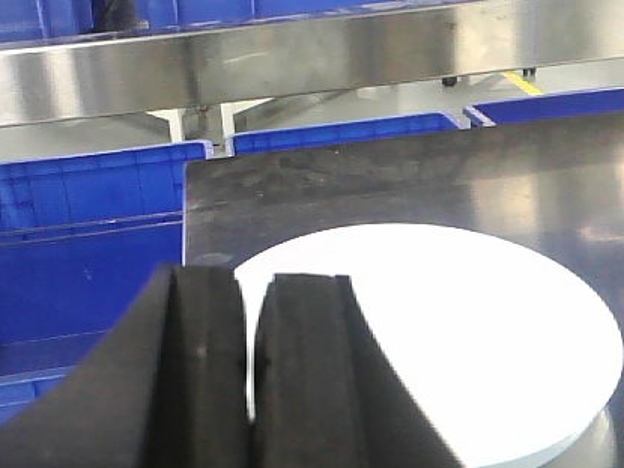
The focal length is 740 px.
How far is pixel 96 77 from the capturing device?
56.0cm

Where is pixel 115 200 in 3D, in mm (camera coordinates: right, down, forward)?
(-358, -59, 1327)

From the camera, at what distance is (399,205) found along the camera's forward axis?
508 mm

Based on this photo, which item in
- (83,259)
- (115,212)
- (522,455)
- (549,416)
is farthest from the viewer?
(115,212)

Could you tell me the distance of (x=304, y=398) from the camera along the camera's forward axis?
0.086m

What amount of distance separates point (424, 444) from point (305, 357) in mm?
17

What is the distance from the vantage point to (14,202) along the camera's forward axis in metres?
1.319

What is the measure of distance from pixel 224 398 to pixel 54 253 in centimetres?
104.7

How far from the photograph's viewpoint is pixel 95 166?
1.299 meters

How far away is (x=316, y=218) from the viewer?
49.9 cm

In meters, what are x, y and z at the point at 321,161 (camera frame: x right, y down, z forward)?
(0.007, -0.056, 0.580)

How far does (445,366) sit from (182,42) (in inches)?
13.01

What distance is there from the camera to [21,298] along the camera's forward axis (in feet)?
3.581

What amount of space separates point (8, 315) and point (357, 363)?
3.645 ft

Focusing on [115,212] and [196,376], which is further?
[115,212]

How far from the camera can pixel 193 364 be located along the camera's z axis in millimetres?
95

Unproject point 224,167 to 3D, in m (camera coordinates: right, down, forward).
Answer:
(-0.068, -0.052, 0.579)

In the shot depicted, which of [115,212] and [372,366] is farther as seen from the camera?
[115,212]

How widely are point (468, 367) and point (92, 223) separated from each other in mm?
815

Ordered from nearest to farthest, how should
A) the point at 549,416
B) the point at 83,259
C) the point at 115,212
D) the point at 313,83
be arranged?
the point at 549,416 → the point at 313,83 → the point at 83,259 → the point at 115,212

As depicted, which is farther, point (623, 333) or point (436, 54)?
point (436, 54)

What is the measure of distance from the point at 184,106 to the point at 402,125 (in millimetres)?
784

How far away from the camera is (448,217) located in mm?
491
